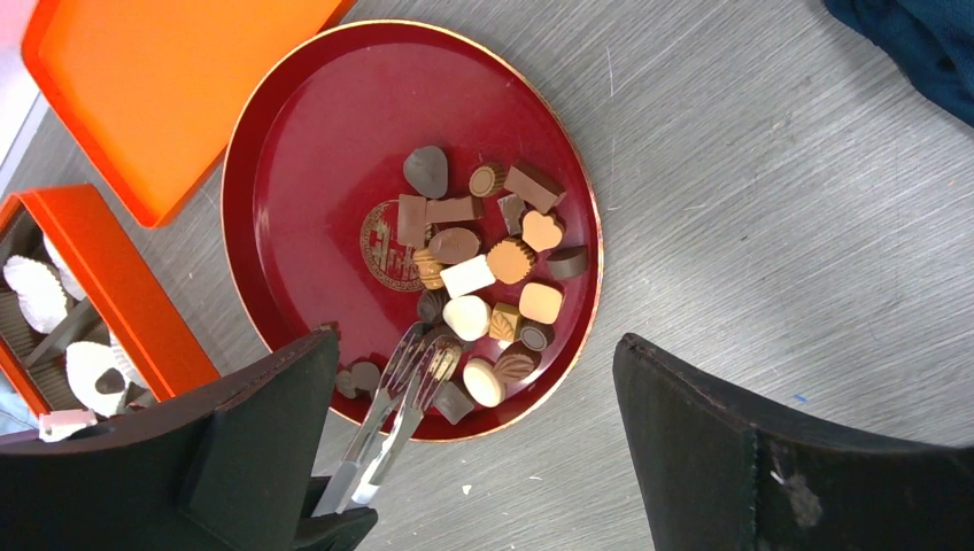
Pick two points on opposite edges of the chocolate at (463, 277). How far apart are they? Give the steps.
Physical span ~ 3.5 cm
Opposite edges: (444, 286), (488, 268)
Span in the image = sqrt((488 - 444)**2 + (286 - 268)**2) = 48 px
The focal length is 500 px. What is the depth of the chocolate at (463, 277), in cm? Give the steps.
Distance = focal length * physical span / span in the image = 500 * 3.5 / 48 = 36.5 cm
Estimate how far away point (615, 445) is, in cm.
36.2
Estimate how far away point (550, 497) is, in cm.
39.4
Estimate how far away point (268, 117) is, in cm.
37.6
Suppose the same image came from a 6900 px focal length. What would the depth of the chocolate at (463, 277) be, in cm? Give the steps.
Distance = focal length * physical span / span in the image = 6900 * 3.5 / 48 = 503.1 cm
